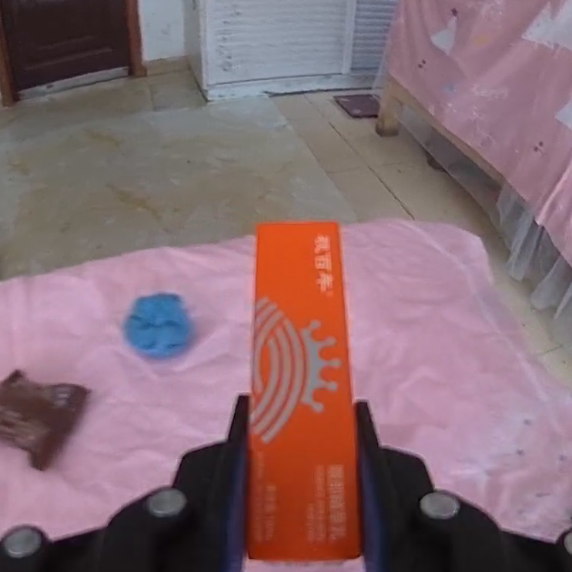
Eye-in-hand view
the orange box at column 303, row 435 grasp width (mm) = 22
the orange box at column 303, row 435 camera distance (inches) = 4
